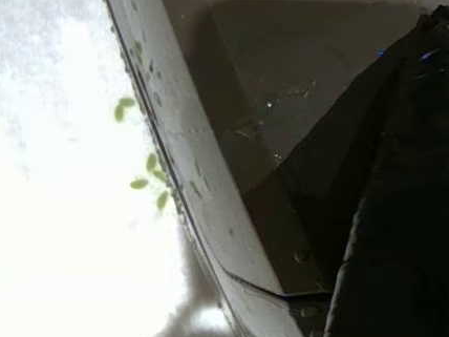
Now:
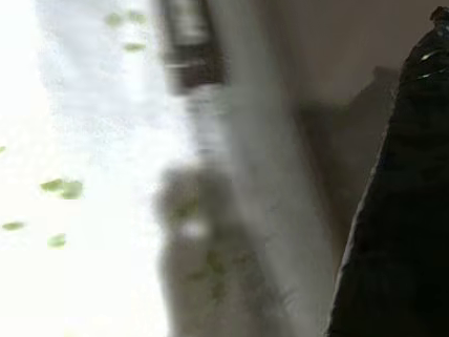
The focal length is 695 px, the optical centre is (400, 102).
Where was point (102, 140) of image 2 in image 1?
[14, 32]
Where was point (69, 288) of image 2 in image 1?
out of view
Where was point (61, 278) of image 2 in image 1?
out of view
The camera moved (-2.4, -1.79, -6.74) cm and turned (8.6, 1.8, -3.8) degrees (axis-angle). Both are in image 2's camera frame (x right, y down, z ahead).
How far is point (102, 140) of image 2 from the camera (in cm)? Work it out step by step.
Same point in image 1: (14, 32)
Lens distortion: small
Without the rotation = (14, 32) rotated by (-8.6, -1.8, 3.8) degrees = (-10, 110)
Parallax in x = -10 − 102 = -112 px
Pixels from centre = -10 − 400 = -410 px
Depth = (focal length × move right − pixels from centre × move ahead) / parallax = (695 × (-2.4) − (-410) × (-6.74)) / (-112) = (-1668 − 2763.4) / (-112) = -4431.4 / (-112) = 39.6 cm
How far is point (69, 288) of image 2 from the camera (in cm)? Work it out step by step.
Same point in image 1: out of view, so can't triangulate
Estimated depth ≈ 35.5 cm
